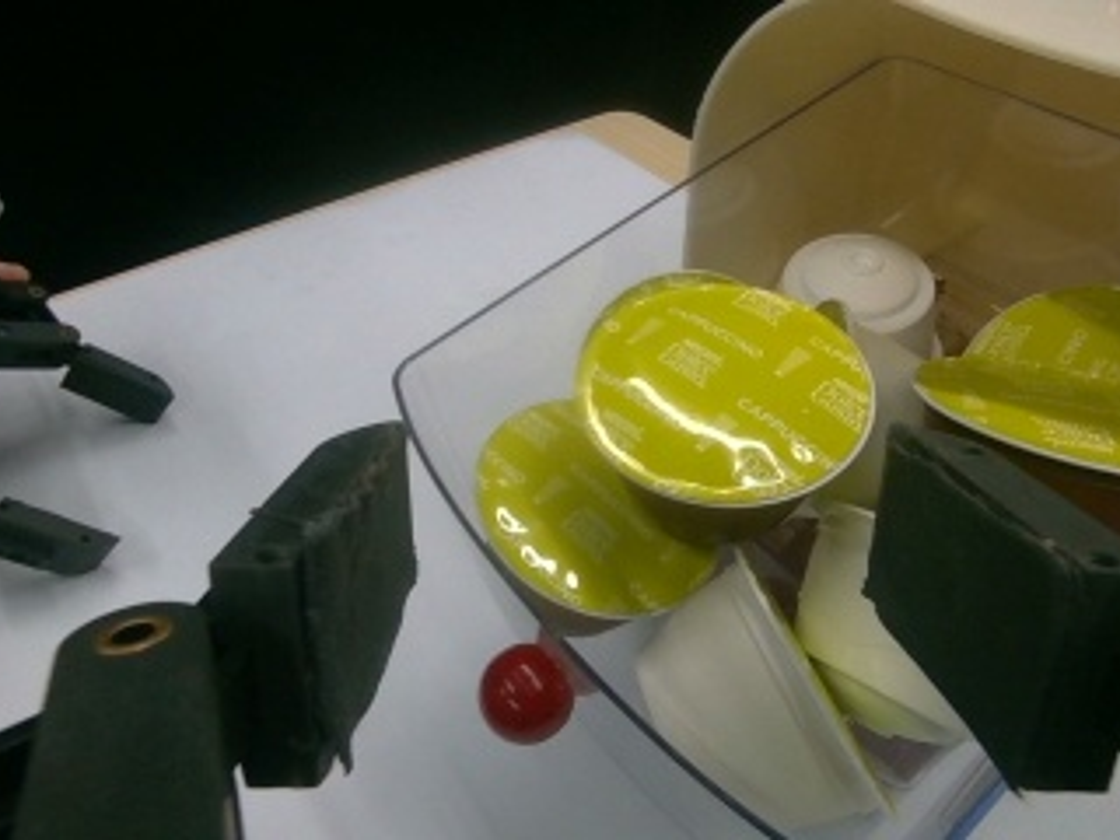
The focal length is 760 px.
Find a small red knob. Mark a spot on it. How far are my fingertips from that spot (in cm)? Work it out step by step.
Where the fingertips would meet: at (632, 464), depth ~ 11.2 cm
Small red knob: at (526, 694), depth ~ 13.1 cm
Forward = object depth - fingertip depth = 13.1 - 11.2 = 1.9 cm
Right of the fingertips ~ -1.7 cm
Down from the fingertips ~ 4.1 cm
Total distance = sqrt(forward**2 + right**2 + down**2) = sqrt(1.9**2 + (-1.7)**2 + 4.1**2) = 4.8 cm
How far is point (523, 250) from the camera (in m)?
0.440
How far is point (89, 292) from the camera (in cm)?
40.6
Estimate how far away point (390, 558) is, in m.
0.090
